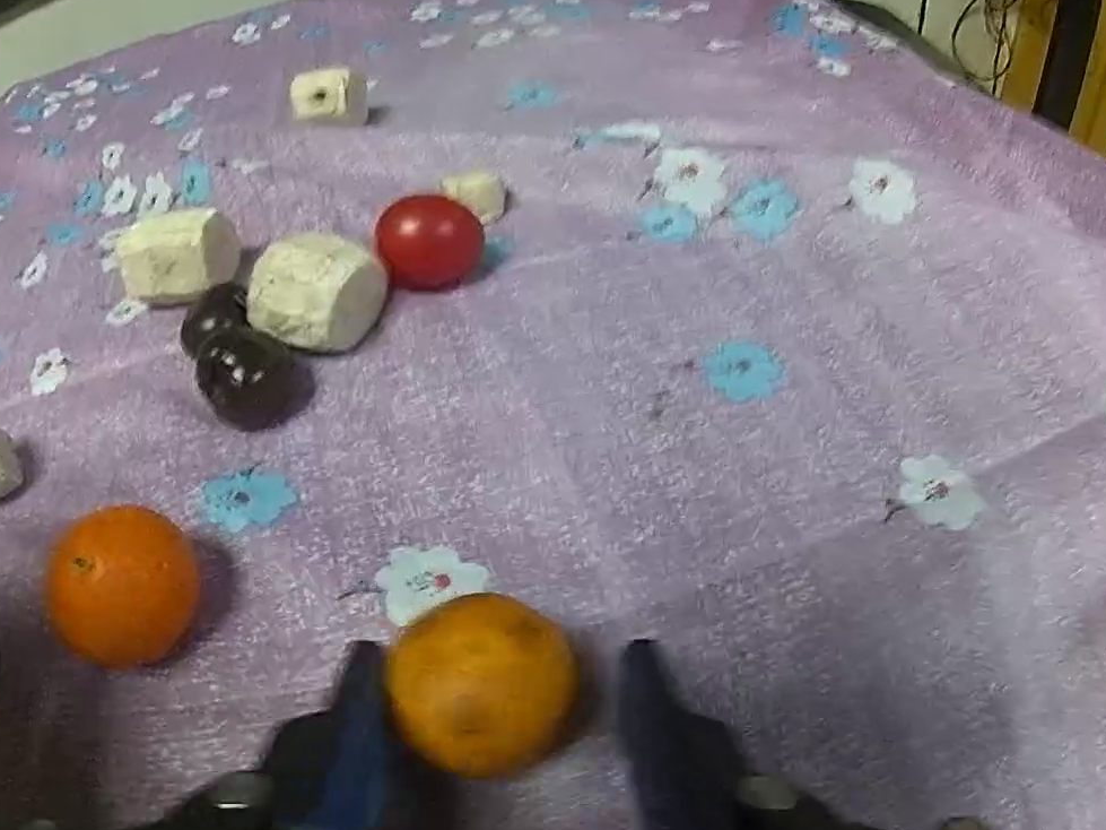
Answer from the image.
Give me the direct distance from the red tomato @ [428, 239] to the purple flowered cloth @ [818, 375].
Options: 43.1 centimetres | 86.2 centimetres | 10.8 centimetres | 21.6 centimetres
Answer: 10.8 centimetres
the red tomato how wide
Options: 3.0 centimetres | 6.0 centimetres
Answer: 3.0 centimetres
please estimate depth for the orange @ [121, 586]
Options: 11.5 centimetres | 8.2 centimetres
Answer: 11.5 centimetres
Estimate how far from the lens the purple flowered cloth is.
Options: 15.8 centimetres | 29.7 centimetres
Answer: 15.8 centimetres
